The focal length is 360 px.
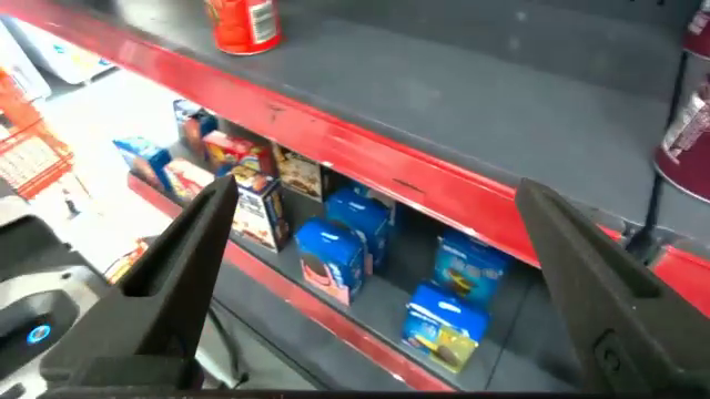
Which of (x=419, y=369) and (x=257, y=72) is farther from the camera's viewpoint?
(x=419, y=369)

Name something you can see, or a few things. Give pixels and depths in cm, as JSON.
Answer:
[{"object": "red lip", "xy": [366, 144], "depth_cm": 27.6}]

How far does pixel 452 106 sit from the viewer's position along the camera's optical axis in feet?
0.93

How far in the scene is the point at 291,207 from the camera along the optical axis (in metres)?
0.78

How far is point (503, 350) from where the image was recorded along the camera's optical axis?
0.55 m

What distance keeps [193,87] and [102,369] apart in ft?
1.15

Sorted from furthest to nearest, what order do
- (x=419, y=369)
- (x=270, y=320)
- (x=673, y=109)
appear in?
(x=270, y=320)
(x=419, y=369)
(x=673, y=109)

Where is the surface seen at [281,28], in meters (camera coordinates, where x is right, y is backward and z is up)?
(-0.078, -0.389, 0.184)

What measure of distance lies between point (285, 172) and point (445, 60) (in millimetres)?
529

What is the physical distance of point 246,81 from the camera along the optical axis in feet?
1.07

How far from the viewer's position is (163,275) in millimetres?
85

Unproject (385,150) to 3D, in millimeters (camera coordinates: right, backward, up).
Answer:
(24, -268, 36)

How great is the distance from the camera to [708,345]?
0.219 feet

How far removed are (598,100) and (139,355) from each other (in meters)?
0.33

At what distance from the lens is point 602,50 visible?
32.9cm

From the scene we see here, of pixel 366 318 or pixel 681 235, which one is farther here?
pixel 366 318

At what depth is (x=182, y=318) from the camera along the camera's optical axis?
0.270ft

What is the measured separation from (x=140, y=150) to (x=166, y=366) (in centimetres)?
77.9
